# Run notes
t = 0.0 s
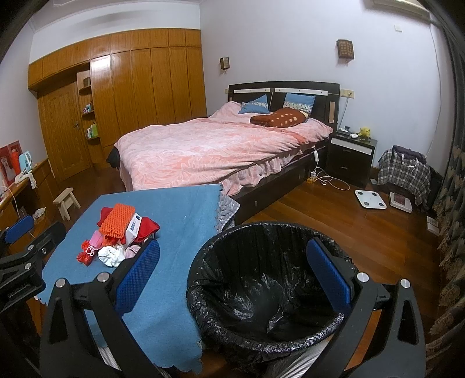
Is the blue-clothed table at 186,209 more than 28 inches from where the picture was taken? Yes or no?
no

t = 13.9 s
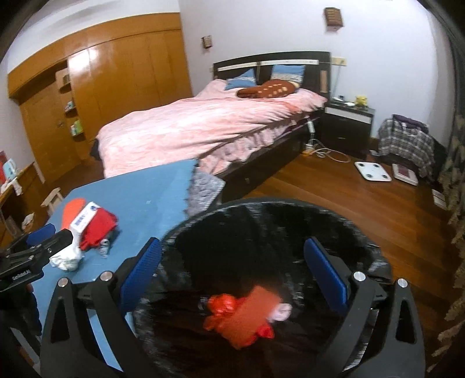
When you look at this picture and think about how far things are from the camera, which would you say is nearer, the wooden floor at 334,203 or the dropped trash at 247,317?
dropped trash

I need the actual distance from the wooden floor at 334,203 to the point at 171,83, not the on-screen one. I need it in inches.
134.0

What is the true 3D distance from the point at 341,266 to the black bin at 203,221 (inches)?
9.9

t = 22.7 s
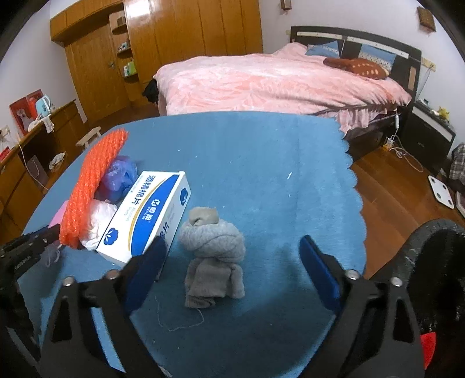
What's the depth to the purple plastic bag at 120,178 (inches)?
6.7

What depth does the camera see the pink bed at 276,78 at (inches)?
20.8

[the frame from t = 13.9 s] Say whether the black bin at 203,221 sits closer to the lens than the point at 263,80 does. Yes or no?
yes

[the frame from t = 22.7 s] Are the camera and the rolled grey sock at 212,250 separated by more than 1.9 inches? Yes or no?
yes

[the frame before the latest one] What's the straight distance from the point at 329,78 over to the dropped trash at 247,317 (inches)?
81.3

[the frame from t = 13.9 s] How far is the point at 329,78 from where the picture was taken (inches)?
55.1

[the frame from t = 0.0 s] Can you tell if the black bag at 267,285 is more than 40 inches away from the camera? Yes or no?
no

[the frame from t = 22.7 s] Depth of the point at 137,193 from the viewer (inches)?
6.2

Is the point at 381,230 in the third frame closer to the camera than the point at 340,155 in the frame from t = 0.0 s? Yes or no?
yes

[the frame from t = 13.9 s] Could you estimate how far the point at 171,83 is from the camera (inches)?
112.9

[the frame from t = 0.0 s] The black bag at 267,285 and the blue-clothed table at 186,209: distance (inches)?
13.3

